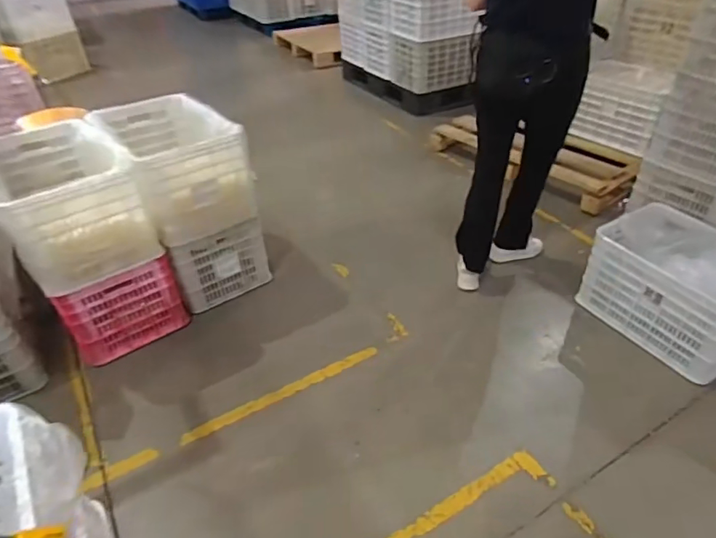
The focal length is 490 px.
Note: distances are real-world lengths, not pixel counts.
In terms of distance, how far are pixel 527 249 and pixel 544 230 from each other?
194 mm

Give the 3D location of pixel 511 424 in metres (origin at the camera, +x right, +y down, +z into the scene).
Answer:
(0.456, 0.464, 1.379)

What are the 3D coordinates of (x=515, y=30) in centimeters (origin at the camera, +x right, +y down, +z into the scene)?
(45.1, -66.4, 144.4)

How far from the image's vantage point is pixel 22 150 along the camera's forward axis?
5.692 ft

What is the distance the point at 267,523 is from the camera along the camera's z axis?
1.156m

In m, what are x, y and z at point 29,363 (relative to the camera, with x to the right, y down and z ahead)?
(-1.028, 0.309, 1.589)

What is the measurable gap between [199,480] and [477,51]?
56.71 inches

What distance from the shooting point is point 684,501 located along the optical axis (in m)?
1.182

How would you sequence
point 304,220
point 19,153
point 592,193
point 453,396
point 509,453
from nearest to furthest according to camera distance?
point 509,453 < point 453,396 < point 19,153 < point 592,193 < point 304,220

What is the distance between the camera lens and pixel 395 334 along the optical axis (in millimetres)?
1675

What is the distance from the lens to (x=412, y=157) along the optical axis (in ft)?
9.385

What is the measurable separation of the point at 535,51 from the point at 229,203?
1.074 meters

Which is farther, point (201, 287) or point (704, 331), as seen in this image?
point (201, 287)

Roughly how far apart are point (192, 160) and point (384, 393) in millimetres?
945

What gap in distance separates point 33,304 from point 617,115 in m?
2.506

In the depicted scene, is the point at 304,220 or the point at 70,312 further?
the point at 304,220

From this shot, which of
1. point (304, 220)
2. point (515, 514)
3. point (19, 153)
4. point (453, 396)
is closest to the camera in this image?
point (515, 514)

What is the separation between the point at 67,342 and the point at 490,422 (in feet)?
4.766

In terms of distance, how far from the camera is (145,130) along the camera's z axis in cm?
200.4

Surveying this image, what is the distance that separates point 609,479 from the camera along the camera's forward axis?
1313 mm

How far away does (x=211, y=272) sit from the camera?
1.828 meters

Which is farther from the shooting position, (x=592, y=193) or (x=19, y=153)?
(x=592, y=193)

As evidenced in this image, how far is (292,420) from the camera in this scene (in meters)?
1.376
